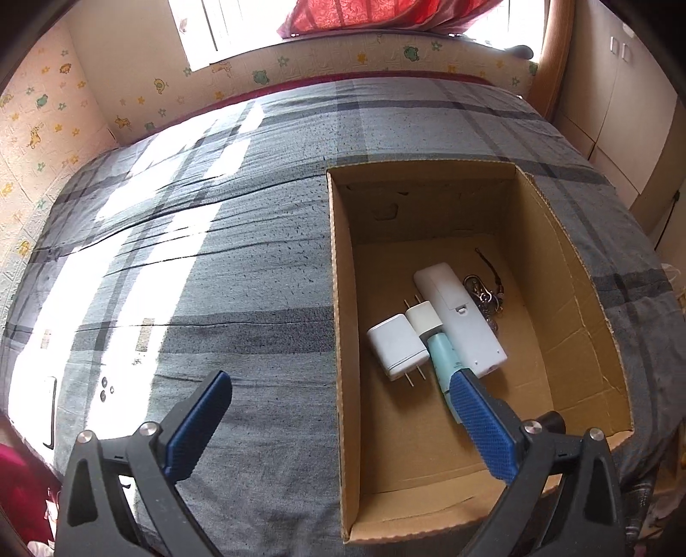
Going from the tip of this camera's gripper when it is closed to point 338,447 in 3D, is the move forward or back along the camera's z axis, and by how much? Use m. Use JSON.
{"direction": "forward", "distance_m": 0.082}

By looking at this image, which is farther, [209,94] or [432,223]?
[209,94]

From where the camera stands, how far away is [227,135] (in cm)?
56.9

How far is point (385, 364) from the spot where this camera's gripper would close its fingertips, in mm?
107

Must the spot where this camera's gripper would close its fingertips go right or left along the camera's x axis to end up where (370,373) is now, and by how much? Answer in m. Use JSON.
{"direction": "right", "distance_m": 0.031}

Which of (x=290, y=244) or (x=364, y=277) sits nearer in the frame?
(x=364, y=277)

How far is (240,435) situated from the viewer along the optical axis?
0.221 metres

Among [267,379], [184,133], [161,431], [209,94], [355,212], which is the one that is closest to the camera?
[161,431]

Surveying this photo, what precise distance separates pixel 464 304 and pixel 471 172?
14.1 centimetres

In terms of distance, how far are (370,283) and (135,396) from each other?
33.6 centimetres

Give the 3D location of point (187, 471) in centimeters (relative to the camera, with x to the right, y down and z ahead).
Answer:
(-4.9, 5.7, 6.1)

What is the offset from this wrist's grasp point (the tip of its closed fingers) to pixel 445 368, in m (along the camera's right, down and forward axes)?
(0.096, 0.030, 0.087)

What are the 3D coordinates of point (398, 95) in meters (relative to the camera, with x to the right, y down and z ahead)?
(0.170, -0.567, 0.570)

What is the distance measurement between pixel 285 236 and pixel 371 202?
0.138 meters

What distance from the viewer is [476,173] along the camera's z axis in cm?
23.3

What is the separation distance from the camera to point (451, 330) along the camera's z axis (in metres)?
0.234

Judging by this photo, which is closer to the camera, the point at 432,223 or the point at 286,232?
the point at 432,223

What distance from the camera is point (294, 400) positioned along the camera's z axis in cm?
23.9

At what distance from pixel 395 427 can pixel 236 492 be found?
0.167 meters

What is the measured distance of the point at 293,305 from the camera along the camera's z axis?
298 millimetres

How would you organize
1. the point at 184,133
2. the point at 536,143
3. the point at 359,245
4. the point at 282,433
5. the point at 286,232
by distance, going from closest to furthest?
the point at 282,433, the point at 359,245, the point at 286,232, the point at 536,143, the point at 184,133

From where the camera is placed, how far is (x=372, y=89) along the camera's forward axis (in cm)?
59.5

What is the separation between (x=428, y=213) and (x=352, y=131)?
33.5cm

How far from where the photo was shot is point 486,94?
57.3 centimetres

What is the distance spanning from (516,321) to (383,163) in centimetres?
22.2

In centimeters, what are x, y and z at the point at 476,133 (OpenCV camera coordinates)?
(31.6, -37.3, 45.6)

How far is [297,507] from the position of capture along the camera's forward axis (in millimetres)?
177
